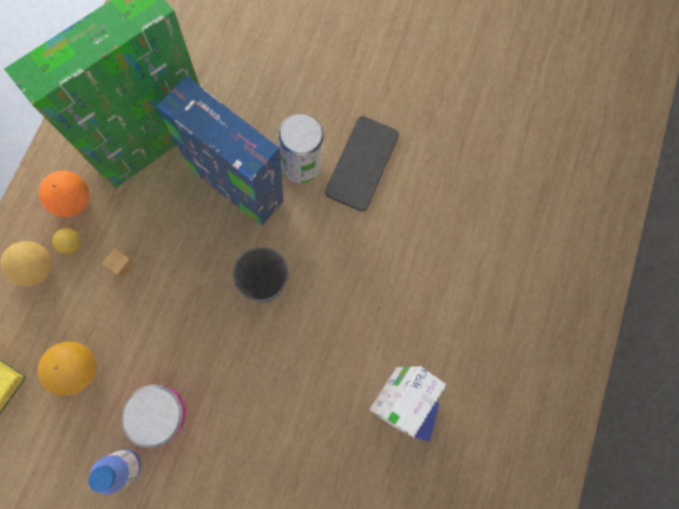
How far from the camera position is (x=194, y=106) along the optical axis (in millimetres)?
670

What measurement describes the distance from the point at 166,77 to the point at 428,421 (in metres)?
0.607

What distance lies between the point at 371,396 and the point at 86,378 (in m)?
0.409

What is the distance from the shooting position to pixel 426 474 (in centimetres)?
80.5

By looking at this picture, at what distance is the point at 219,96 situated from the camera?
2.974ft

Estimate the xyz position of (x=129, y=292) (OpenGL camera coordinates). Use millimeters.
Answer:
(-323, -58, -827)

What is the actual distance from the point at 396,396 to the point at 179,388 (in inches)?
12.95

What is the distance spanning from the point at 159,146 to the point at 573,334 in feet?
2.342

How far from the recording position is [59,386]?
28.81 inches

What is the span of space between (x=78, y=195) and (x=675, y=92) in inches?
39.67

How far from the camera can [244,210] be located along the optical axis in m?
0.852

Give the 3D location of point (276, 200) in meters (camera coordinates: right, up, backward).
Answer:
(-0.097, 0.083, -0.830)

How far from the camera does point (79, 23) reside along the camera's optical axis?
0.609 m

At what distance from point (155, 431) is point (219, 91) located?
0.545m

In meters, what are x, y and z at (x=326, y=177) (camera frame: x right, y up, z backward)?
(-0.022, 0.126, -0.891)

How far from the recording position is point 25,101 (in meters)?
1.697

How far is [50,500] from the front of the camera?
758 millimetres

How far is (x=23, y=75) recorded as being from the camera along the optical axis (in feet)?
1.937

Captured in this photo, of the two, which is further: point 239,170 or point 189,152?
point 189,152
